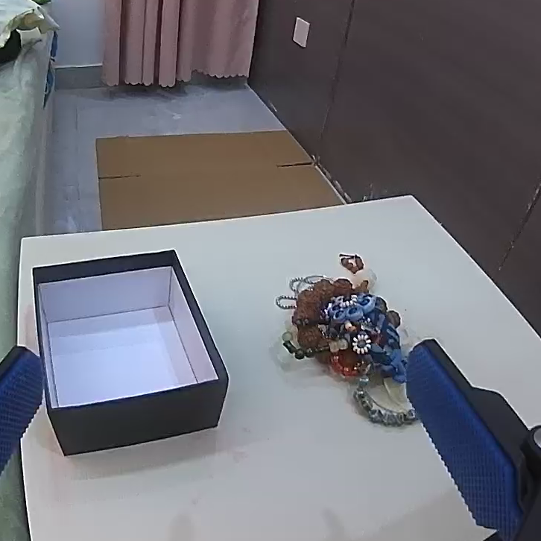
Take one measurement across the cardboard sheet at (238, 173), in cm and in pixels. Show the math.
True span ≈ 68.2 cm
Edges: (98, 184), (315, 167)
Span in the image = √((315 - 98)² + (184 - 167)²) = 218 px
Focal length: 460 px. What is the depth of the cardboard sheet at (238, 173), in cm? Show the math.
Depth = focal length · true span / span in the image = 460 · 68.2 / 218 = 143.9 cm
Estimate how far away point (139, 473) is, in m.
0.247
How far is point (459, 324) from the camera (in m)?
0.371
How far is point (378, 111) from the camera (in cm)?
112.9
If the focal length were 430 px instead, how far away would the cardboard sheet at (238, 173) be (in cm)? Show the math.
Depth = focal length · true span / span in the image = 430 · 68.2 / 218 = 134.5 cm
